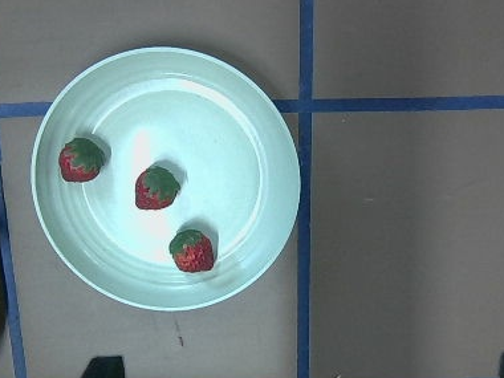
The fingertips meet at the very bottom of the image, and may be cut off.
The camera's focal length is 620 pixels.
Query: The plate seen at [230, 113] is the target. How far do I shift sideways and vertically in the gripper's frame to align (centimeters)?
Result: The sideways and vertical offset from the gripper's axis to the plate seen at [230, 113] is 4.5 cm left and 5.2 cm up.
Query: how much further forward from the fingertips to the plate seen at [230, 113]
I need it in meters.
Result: Along the gripper's pointing direction, the plate seen at [230, 113] lies ahead of the fingertips by 0.311 m.
